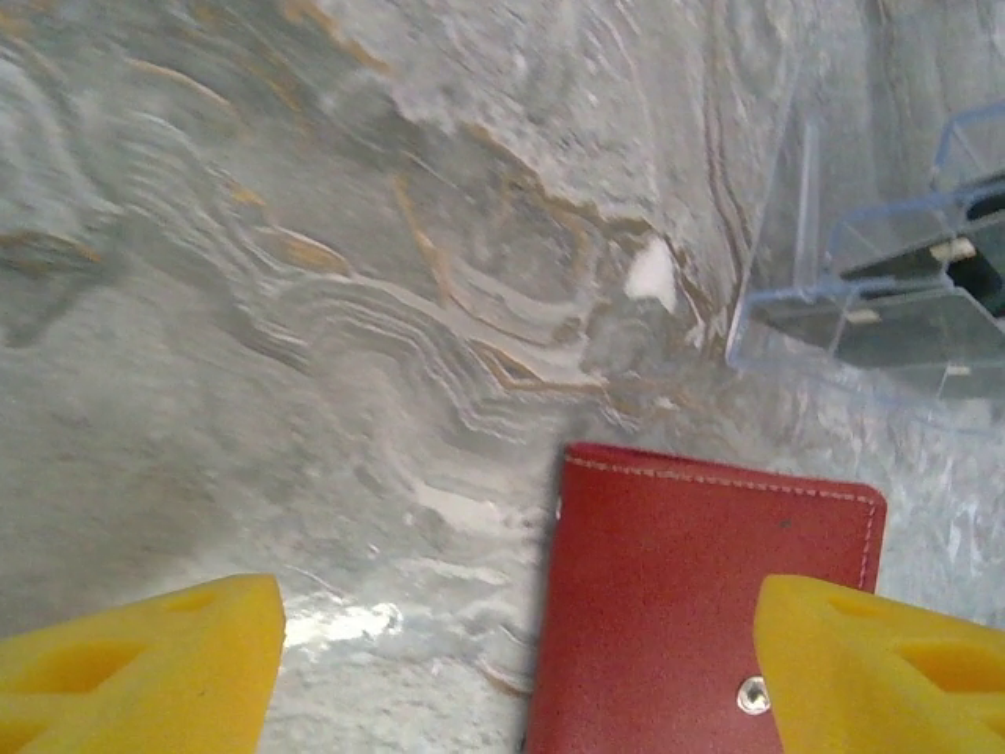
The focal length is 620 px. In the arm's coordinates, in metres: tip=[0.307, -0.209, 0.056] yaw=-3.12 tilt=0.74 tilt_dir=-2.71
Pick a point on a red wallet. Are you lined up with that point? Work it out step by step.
Red wallet: pixel (668, 545)
Spot straight below the gripper: (384, 523)
Gap right in the picture ≈ 0.057 m
Gap up in the picture ≈ -0.011 m
Picture right, in the arm's axes = (cos(yaw), sin(yaw)) = (cos(-3.12), sin(-3.12)) = (-1.000, -0.022)
Picture up, in the arm's axes = (-sin(yaw), cos(yaw)) = (0.022, -1.000)
Move = gap right · picture right + gap up · picture up = 0.057 · (-1.000, -0.022) + (-0.011) · (0.022, -1.000) = (-0.057, 0.010) m
Target = tip + move = (0.307, -0.209) + (-0.057, 0.010) = (0.250, -0.199) m
Distance to move = √((-0.057)² + 0.010²) = 0.058 m
Lined up (within 0.02 m)? 0.058 ≥ 0.02, so no
